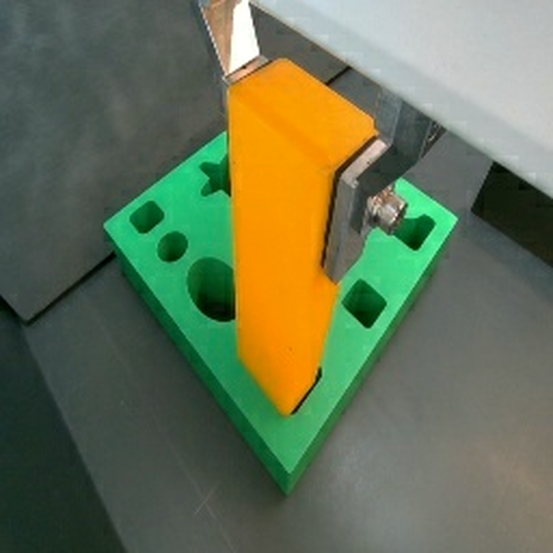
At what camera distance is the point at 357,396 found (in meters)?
0.277

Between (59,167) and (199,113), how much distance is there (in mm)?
154

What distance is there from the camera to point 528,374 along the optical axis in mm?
284

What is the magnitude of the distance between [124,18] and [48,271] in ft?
0.669

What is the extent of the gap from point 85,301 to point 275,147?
279 millimetres

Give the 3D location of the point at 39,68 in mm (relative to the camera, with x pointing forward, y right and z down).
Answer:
(305, -209, -144)

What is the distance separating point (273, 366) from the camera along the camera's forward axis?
195 mm

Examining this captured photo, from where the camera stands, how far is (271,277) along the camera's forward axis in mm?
155

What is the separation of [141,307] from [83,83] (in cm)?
17.3

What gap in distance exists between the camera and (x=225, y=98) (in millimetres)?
127

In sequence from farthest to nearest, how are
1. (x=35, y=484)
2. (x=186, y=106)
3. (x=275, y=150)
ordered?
1. (x=186, y=106)
2. (x=35, y=484)
3. (x=275, y=150)

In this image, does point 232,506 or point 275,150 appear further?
point 232,506

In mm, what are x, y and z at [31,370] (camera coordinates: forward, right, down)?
(277, -197, 57)

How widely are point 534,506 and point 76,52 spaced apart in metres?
0.474

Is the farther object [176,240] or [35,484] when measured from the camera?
[176,240]

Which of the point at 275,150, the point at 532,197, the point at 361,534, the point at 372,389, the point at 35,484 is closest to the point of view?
the point at 275,150

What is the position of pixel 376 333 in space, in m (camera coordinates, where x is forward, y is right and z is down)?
(0.248, 0.078, 0.030)

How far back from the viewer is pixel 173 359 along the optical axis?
0.965 ft

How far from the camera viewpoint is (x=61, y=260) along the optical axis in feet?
1.055

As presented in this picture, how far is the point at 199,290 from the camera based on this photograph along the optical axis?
11.90 inches

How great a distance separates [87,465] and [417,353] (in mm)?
276

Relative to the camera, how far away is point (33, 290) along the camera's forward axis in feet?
1.014

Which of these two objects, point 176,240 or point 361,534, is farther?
point 176,240
